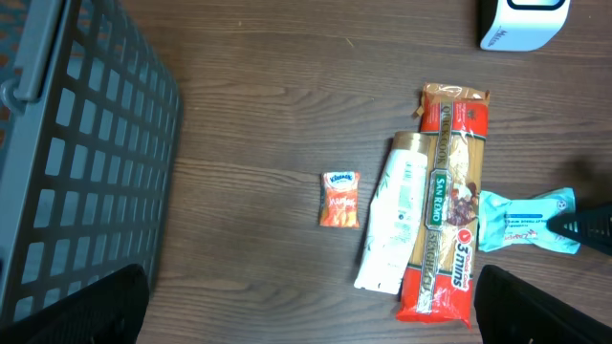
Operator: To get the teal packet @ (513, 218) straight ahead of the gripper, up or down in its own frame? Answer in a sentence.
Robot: It's down in the gripper's frame.
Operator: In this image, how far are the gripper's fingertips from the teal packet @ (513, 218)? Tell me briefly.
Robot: Around 415 mm to the teal packet @ (513, 218).
